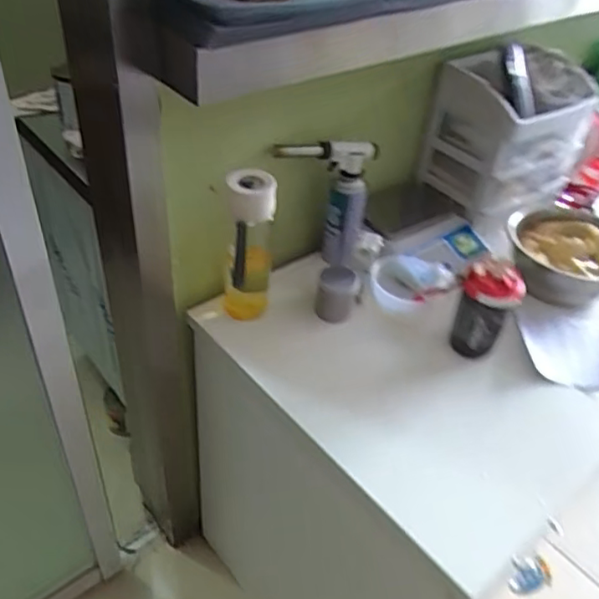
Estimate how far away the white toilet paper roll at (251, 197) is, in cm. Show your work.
Opposite edges: (251, 168), (251, 226)
True size ≈ 8.4 cm
Size in pixels = 226 - 168 = 58 px
Focal length ≈ 600 px
Distance from the camera = focal length × true size / size in pixels = 600 × 8.4 / 58 = 86.9 cm
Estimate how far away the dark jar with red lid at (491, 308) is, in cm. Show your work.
Opposite edges: (510, 263), (453, 350)
True size ≈ 16.6 cm
Size in pixels = √((510 - 453)² + (350 - 263)²) = 104 px
Distance from the camera = focal length × true size / size in pixels = 600 × 16.6 / 104 = 95.8 cm
